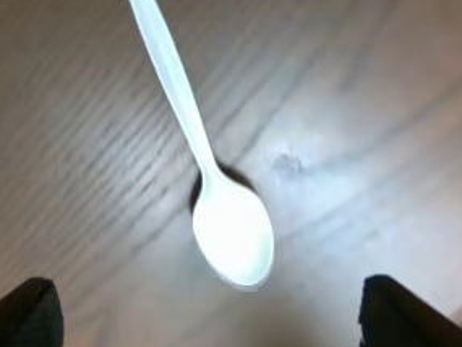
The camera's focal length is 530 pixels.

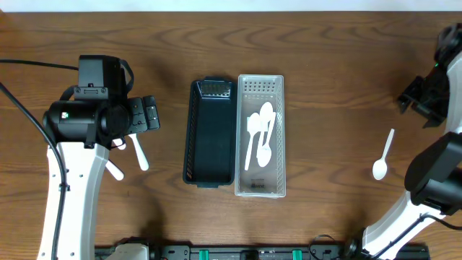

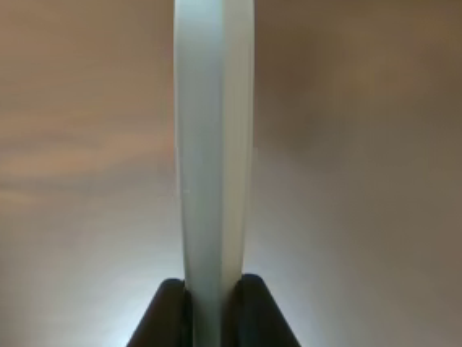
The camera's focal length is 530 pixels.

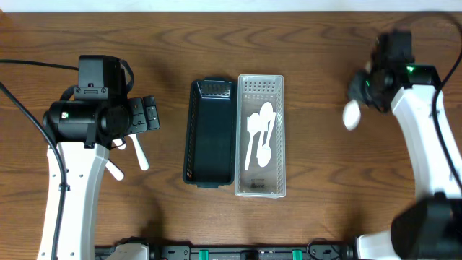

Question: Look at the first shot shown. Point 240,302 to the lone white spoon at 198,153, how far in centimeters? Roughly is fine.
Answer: roughly 10 centimetres

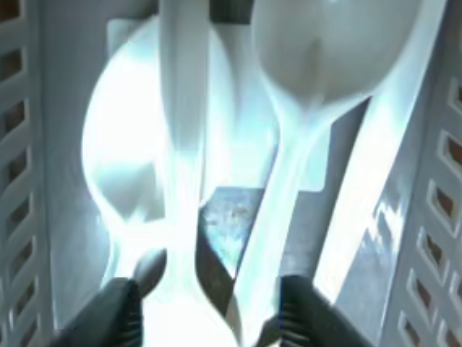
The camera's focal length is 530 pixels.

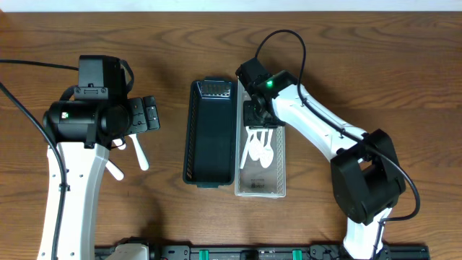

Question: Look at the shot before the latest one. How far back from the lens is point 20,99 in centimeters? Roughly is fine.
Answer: Depth: 13 centimetres.

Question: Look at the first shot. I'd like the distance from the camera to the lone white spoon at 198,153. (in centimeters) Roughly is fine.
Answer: 25 centimetres, roughly.

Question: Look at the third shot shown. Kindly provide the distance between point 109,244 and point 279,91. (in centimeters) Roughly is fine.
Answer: It comes to 12 centimetres.

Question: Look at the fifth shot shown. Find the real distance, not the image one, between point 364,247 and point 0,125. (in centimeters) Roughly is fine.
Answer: Best guess: 10 centimetres.

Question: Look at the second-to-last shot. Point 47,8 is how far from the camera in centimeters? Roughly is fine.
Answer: 13 centimetres or so.

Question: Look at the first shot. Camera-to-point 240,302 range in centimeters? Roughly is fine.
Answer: About 31 centimetres.

